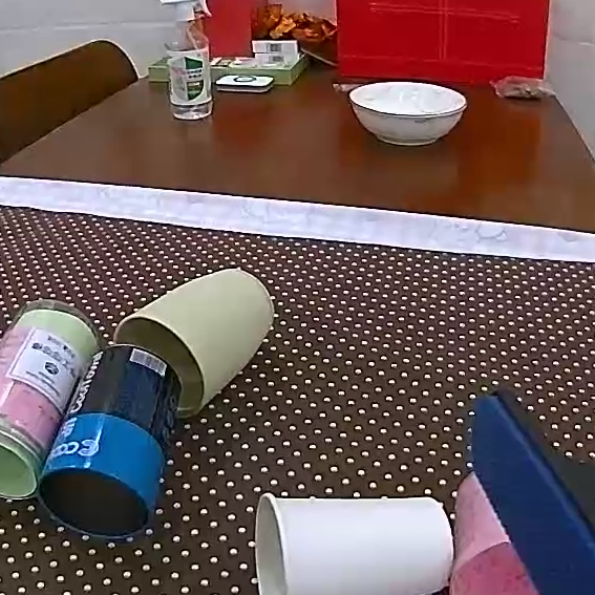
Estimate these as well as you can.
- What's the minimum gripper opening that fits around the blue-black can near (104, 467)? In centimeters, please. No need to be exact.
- 6 centimeters
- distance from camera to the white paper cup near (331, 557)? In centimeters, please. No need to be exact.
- 26 centimeters
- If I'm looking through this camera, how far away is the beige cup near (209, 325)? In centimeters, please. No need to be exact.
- 41 centimeters
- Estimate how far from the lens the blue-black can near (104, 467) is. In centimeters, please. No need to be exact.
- 31 centimeters
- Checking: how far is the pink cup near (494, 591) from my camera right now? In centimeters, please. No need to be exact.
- 26 centimeters
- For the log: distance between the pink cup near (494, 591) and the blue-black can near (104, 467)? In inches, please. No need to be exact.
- 8 inches
